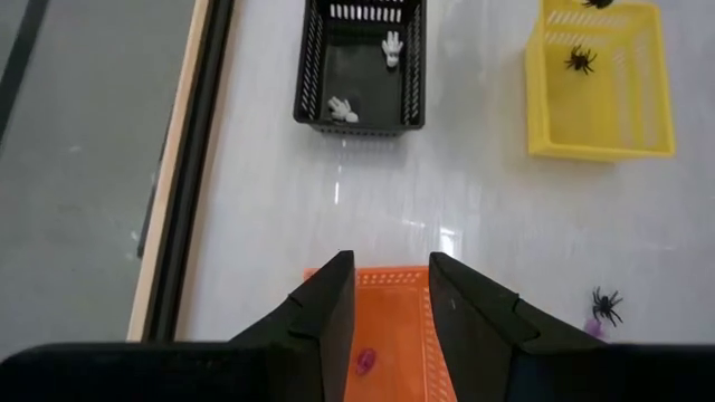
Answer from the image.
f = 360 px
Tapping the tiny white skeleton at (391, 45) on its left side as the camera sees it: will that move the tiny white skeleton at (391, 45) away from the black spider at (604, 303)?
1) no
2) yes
1
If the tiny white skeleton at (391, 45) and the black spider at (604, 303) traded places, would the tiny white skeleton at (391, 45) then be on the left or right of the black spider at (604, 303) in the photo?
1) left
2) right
2
